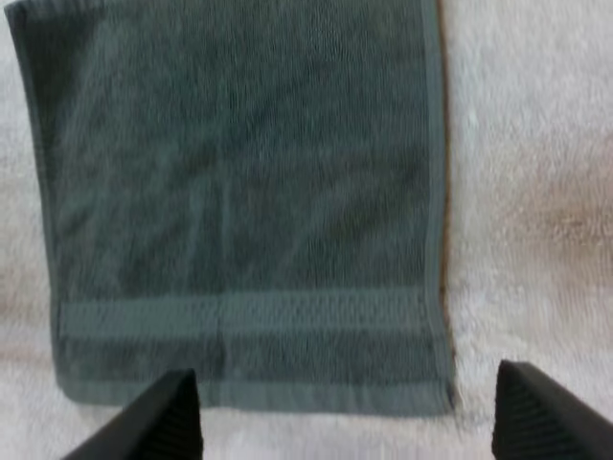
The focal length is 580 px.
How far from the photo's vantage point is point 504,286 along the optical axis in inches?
10.12

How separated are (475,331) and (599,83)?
116 millimetres

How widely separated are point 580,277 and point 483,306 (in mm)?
42

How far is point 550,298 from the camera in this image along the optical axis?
251mm

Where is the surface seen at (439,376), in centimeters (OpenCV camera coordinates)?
(5.6, 6.1, 26.2)

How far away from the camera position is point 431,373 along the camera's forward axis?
0.262m

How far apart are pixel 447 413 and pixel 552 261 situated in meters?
0.082

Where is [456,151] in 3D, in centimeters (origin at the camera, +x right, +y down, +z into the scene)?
(6.4, -3.9, 26.1)

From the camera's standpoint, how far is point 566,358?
0.250 meters

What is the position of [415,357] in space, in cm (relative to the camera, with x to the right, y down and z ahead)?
(4.6, 5.4, 26.4)

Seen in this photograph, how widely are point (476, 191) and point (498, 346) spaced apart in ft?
0.227

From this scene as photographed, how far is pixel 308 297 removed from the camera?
28.1cm

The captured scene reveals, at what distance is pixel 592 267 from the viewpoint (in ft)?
0.807

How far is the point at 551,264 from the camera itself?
25.1 cm

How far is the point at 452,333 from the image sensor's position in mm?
263

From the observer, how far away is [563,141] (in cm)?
24.6
